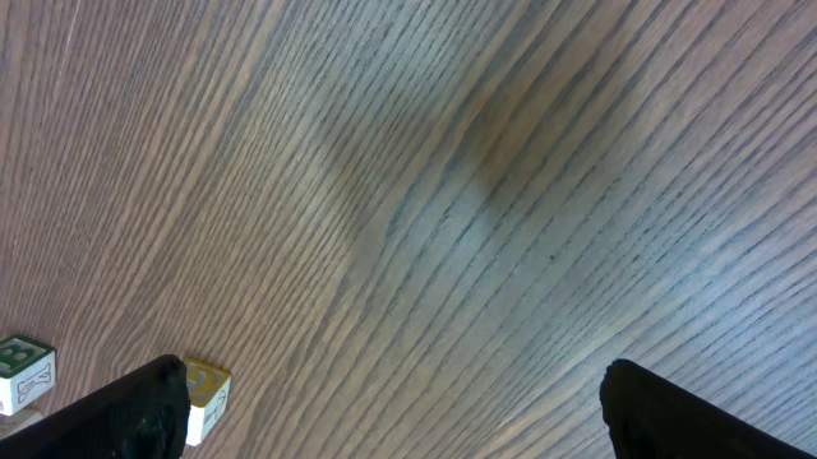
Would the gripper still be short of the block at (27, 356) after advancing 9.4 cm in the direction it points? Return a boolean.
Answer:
true
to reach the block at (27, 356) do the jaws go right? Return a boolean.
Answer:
false
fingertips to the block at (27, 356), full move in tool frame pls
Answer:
left 23.9 cm, down 11.0 cm and forward 12.8 cm
